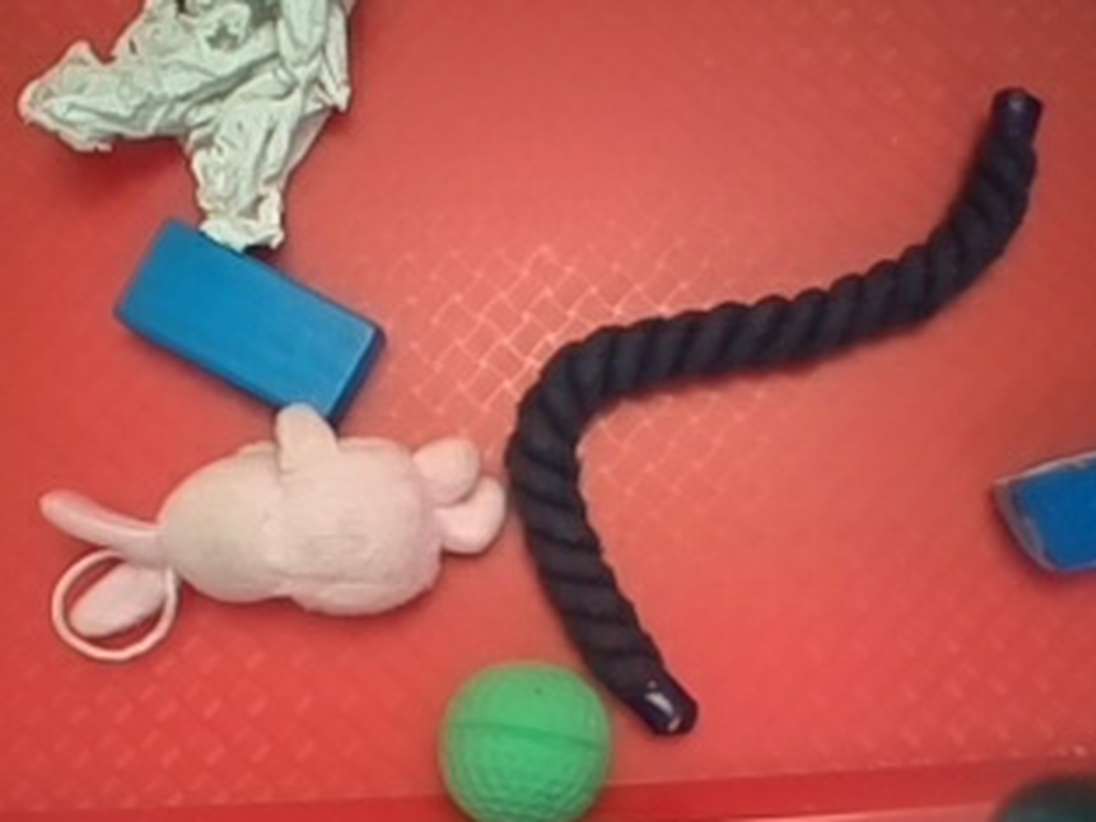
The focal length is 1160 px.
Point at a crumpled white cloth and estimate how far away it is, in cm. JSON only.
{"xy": [215, 19], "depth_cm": 27.2}
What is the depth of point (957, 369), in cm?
28.4
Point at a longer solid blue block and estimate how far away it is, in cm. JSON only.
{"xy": [243, 316], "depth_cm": 27.3}
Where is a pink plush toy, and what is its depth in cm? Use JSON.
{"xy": [302, 533], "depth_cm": 25.3}
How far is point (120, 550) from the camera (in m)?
0.263
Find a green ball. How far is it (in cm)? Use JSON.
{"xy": [526, 746], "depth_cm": 24.8}
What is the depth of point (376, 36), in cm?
29.2
